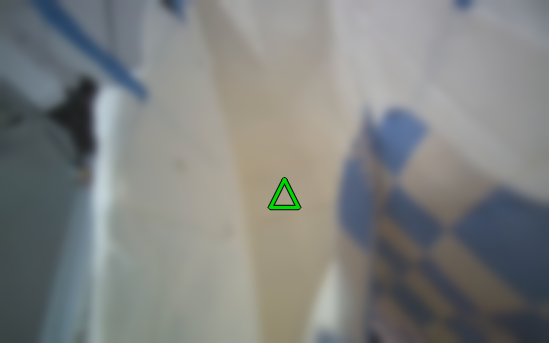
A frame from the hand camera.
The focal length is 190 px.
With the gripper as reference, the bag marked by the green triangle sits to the right.
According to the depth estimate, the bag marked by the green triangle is 338mm from the camera.
